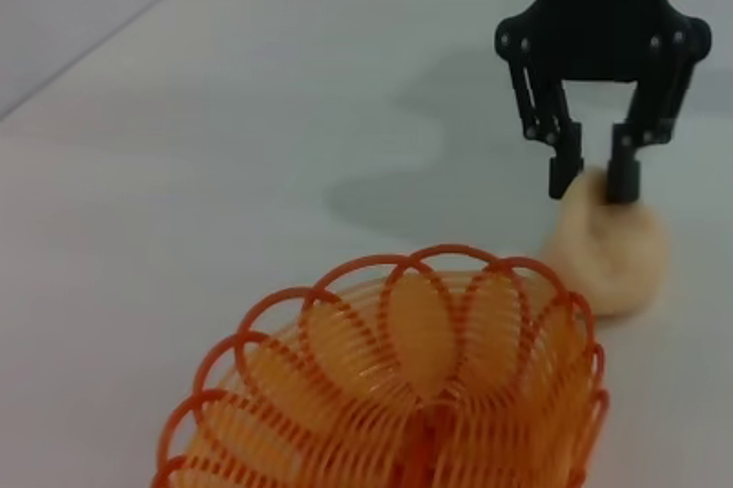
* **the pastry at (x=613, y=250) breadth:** 5.0 cm
